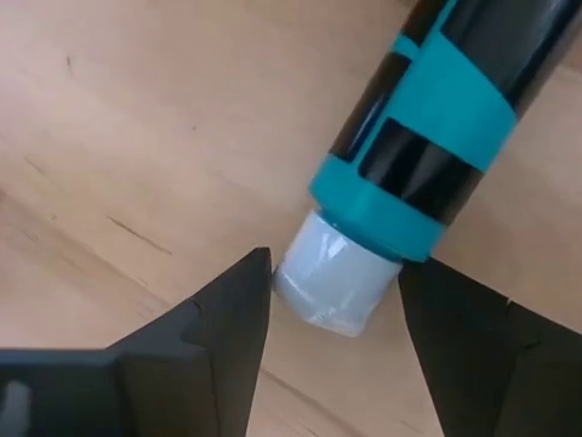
Input: The surface at <497, 147> or the surface at <212, 206>, which one's closer?
Output: The surface at <497, 147>.
Input: distance camera the surface at <74, 345>
Output: 14.4 cm.
Input: What's the depth of the teal-and-black paint bottle at pixel <452, 84> in this frame?
Output: 7.7 cm.
Input: how far between the teal-and-black paint bottle at pixel <452, 84> and the surface at <497, 147>
Output: 1.8 cm.
